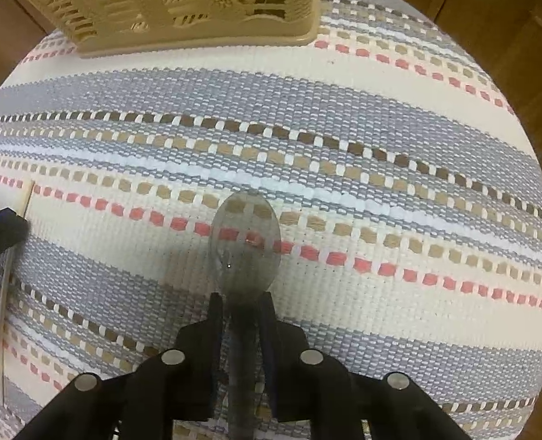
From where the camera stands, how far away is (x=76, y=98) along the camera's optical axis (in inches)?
6.10

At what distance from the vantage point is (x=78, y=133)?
5.86 inches

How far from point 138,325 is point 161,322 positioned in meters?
0.014

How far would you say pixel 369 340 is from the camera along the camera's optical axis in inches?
4.75

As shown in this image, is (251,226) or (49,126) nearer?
(251,226)

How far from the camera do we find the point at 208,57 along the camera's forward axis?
0.152 m

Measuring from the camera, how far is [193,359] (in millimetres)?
75

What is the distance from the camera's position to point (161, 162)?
14.1cm

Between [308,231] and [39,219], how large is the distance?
0.551 ft

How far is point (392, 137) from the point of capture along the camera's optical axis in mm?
137

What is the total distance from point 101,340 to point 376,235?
0.155 metres

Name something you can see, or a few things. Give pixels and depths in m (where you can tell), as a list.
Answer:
- clear grey plastic spoon (244,242)
- chopstick (5,285): 0.134 m

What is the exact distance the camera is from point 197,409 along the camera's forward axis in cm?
6.3

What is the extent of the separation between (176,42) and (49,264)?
0.539 feet

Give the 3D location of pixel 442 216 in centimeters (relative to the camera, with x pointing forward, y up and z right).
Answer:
(12.8, 0.3, 9.0)

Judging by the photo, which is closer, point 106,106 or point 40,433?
point 40,433

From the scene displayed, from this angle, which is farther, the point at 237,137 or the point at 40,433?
the point at 237,137

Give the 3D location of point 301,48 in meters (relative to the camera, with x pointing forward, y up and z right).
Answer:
(0.149, 0.104, 0.021)
